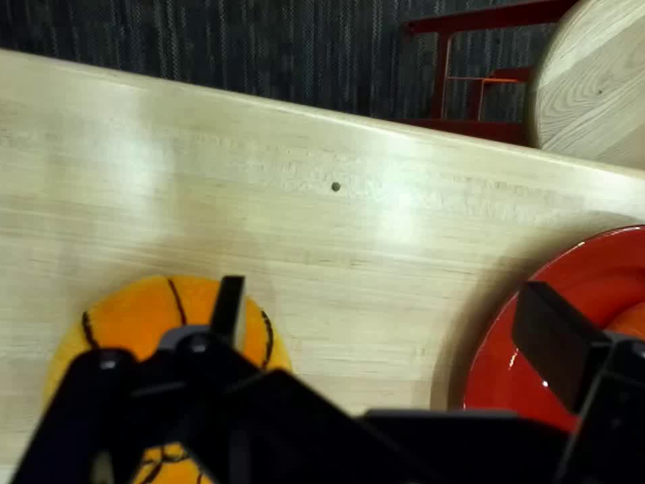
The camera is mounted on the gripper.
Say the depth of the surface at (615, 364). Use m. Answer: 0.114m
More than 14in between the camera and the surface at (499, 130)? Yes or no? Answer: Yes
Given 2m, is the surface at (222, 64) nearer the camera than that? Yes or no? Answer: Yes
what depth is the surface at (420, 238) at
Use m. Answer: 0.350m
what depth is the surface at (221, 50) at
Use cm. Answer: 118.3cm
